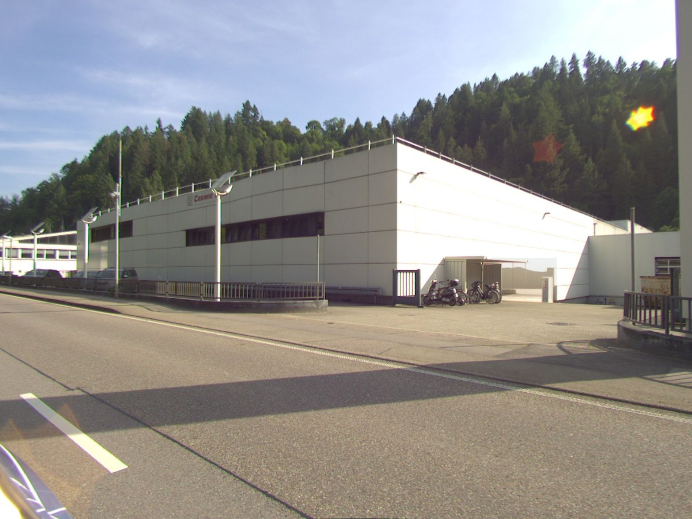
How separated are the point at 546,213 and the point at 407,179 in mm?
18812

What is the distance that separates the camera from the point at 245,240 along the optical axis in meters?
27.8

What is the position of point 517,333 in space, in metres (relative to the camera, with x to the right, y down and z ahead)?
(3.77, 1.57, 9.29)

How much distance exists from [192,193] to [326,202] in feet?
50.6

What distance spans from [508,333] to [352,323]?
152 inches

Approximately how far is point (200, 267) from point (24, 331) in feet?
68.6

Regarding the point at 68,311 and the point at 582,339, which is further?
the point at 68,311

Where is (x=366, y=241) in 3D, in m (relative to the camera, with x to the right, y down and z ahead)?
(1.01, -0.83, 20.38)

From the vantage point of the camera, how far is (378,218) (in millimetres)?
19917

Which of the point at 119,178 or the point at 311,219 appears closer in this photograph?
the point at 119,178

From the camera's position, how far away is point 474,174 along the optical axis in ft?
81.6

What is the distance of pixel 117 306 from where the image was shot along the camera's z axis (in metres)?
15.6

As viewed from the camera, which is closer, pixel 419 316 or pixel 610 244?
pixel 419 316

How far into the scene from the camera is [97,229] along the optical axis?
1767 inches

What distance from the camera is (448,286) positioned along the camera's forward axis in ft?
61.9

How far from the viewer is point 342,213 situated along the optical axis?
2151cm

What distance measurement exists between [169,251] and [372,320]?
87.9ft

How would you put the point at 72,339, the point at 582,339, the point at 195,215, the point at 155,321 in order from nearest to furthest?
the point at 582,339 → the point at 72,339 → the point at 155,321 → the point at 195,215

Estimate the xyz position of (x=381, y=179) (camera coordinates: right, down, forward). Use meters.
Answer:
(1.64, -3.61, 19.86)

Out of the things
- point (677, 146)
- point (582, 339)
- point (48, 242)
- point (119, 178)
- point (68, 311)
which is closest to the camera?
point (677, 146)

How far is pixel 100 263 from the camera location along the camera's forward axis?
1774 inches

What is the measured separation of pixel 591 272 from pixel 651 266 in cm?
518

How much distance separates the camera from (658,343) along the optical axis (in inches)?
255
